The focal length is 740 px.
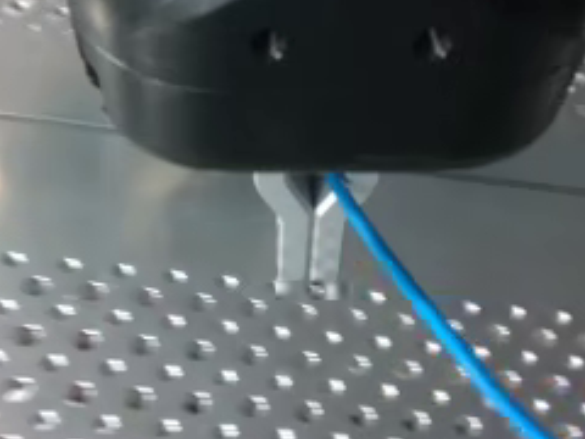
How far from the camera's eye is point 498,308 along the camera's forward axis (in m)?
0.31

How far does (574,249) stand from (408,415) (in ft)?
0.39

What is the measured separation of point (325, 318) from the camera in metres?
0.29

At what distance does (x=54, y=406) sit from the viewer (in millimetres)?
244

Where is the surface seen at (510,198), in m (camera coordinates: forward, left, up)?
(0.347, -0.100, 0.010)

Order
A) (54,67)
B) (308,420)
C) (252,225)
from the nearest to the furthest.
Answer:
(308,420) < (252,225) < (54,67)

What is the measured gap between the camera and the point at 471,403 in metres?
0.28

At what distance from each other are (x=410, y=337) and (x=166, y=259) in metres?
0.10

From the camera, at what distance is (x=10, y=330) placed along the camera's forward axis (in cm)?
25.5

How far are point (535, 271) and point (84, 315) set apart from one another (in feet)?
0.62

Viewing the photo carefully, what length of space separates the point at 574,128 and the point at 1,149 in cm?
27.6

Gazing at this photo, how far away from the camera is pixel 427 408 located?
10.87 inches

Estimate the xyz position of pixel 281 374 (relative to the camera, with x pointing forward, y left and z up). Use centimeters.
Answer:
(27.0, 0.4, -5.7)

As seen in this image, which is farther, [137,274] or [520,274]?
[520,274]

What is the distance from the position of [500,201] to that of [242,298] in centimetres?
13.5

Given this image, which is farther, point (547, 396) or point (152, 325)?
point (547, 396)

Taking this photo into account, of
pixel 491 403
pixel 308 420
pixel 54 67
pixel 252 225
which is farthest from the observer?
pixel 54 67

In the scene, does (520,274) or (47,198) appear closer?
(47,198)

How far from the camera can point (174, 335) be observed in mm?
269

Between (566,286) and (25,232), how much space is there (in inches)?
8.87

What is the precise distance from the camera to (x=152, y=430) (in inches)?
9.74

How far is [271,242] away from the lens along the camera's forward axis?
0.992 feet

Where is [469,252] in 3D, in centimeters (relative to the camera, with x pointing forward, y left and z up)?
(32.3, -7.6, -1.4)
